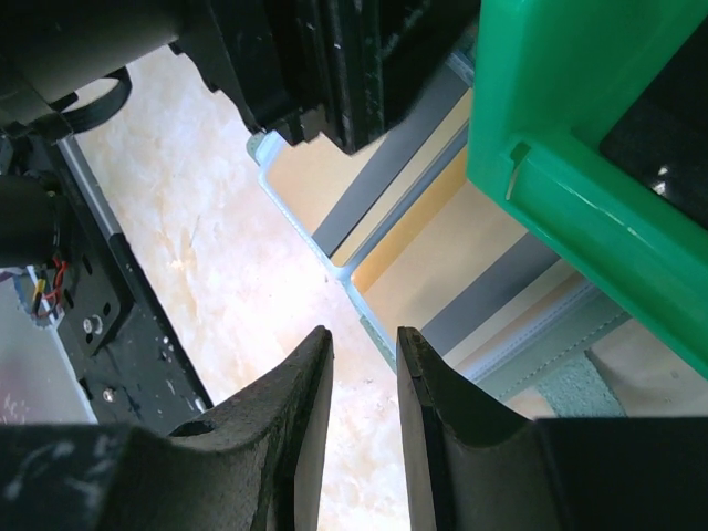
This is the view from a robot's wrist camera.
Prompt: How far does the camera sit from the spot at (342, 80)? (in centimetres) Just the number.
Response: 9.9

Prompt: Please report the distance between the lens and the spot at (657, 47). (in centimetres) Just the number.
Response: 12.1

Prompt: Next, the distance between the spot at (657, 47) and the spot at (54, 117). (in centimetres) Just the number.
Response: 14.5

